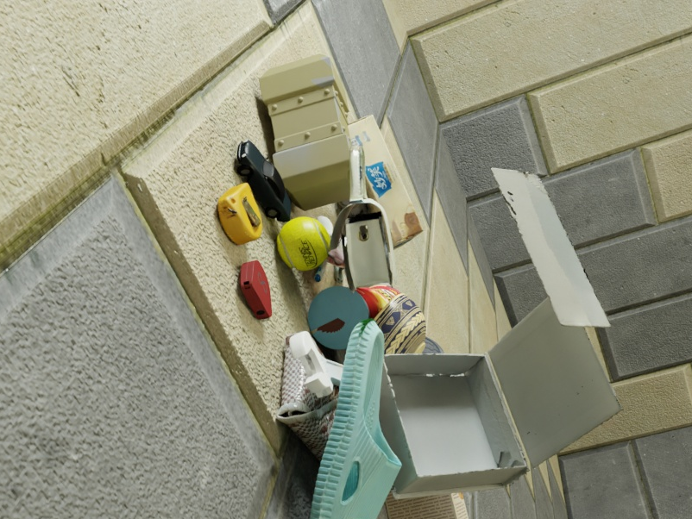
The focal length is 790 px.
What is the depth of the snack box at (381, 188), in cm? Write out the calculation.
Opposite edges: (357, 120), (408, 241)
Physical span parallel to the image plane ≈ 22.1 cm
Span in pixels = √((408 − 357)² + (241 − 120)²) = 131 px
Distance = focal length × physical span ÷ span in pixels = 790 × 22.1 ÷ 131 = 133.3 cm
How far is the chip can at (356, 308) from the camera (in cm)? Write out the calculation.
Opposite edges: (386, 285), (325, 348)
Physical span parallel to the image plane ≈ 12.2 cm
Span in pixels = √((386 − 325)² + (348 − 285)²) = 88 px
Distance = focal length × physical span ÷ span in pixels = 790 × 12.2 ÷ 88 = 109.5 cm
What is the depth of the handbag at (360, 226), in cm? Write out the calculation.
Opposite edges: (356, 144), (356, 288)
Physical span parallel to the image plane ≈ 17.9 cm
Span in pixels = 288 − 144 = 144 px
Distance = focal length × physical span ÷ span in pixels = 790 × 17.9 ÷ 144 = 98.2 cm
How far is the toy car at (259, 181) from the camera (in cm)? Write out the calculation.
Opposite edges: (239, 144), (289, 220)
Physical span parallel to the image plane ≈ 11.0 cm
Span in pixels = √((289 − 239)² + (220 − 144)²) = 91 px
Distance = focal length × physical span ÷ span in pixels = 790 × 11.0 ÷ 91 = 95.5 cm
